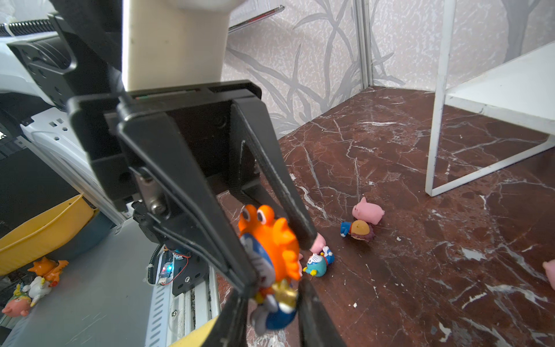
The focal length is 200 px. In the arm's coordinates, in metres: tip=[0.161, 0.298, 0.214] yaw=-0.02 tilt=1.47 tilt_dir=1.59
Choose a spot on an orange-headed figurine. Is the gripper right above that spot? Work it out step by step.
Orange-headed figurine: at (268, 240)
Going straight down, the gripper lands at: (268, 286)
Error right in the image: about 0.011 m
Error up in the image: about 0.001 m
Image right, in the arm's axes = (cos(yaw), sin(yaw)) = (cos(-0.02), sin(-0.02)) = (1.000, -0.020)
Image up, in the arm's axes = (-sin(yaw), cos(yaw)) = (0.020, 1.000)
Move = error right * image right + error up * image up = 0.011 * (1.000, -0.020) + 0.001 * (0.020, 1.000) = (0.011, 0.001) m
Goal = tip + move = (0.161, 0.298) + (0.011, 0.001) = (0.172, 0.299) m
Length of the move = sqrt(0.011^2 + 0.001^2) = 0.011 m
Lined up (within 0.02 m)? 0.011 < 0.02, so yes
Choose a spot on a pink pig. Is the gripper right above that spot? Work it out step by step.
Pink pig: at (368, 212)
Going straight down, the gripper lands at: (268, 286)
Error right in the image: about 0.108 m
Error up in the image: about 0.182 m
Image right, in the arm's axes = (cos(yaw), sin(yaw)) = (cos(-0.02), sin(-0.02)) = (1.000, -0.020)
Image up, in the arm's axes = (-sin(yaw), cos(yaw)) = (0.020, 1.000)
Move = error right * image right + error up * image up = 0.108 * (1.000, -0.020) + 0.182 * (0.020, 1.000) = (0.112, 0.180) m
Goal = tip + move = (0.161, 0.298) + (0.112, 0.180) = (0.273, 0.478) m
Length of the move = sqrt(0.112^2 + 0.180^2) = 0.212 m
Lined up (within 0.02 m)? 0.212 >= 0.02, so no
